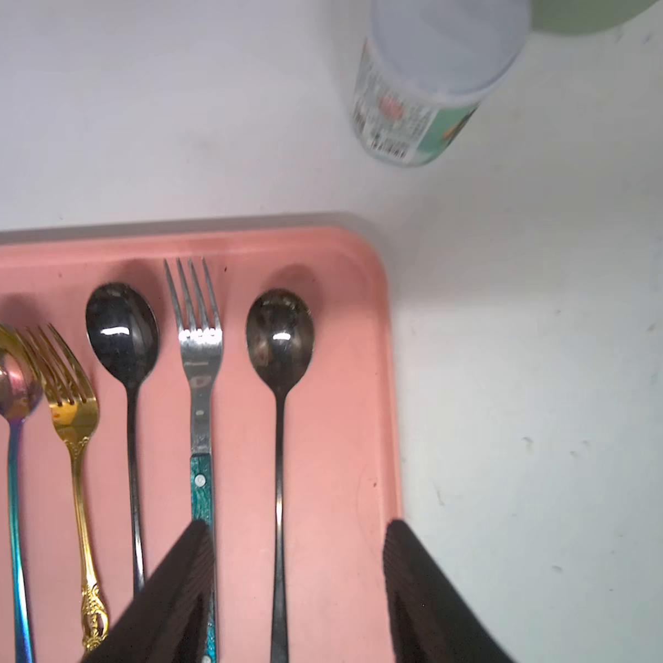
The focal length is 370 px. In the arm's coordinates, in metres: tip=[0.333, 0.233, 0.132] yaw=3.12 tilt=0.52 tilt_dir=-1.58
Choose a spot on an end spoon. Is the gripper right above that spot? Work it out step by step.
End spoon: at (279, 338)
Spot straight below the gripper: (301, 435)
Error right in the picture ≈ -0.011 m
Error up in the picture ≈ 0.051 m
Picture right, in the arm's axes = (cos(yaw), sin(yaw)) = (cos(3.12), sin(3.12)) = (-1.000, 0.022)
Picture up, in the arm's axes = (-sin(yaw), cos(yaw)) = (-0.022, -1.000)
Move = error right × picture right + error up × picture up = -0.011 × (-1.000, 0.022) + 0.051 × (-0.022, -1.000) = (0.010, -0.051) m
Goal = tip + move = (0.333, 0.233) + (0.010, -0.051) = (0.343, 0.182) m
Distance to move = √(0.010² + (-0.051)²) = 0.052 m
Lined up (within 0.02 m)? 0.052 ≥ 0.02, so no
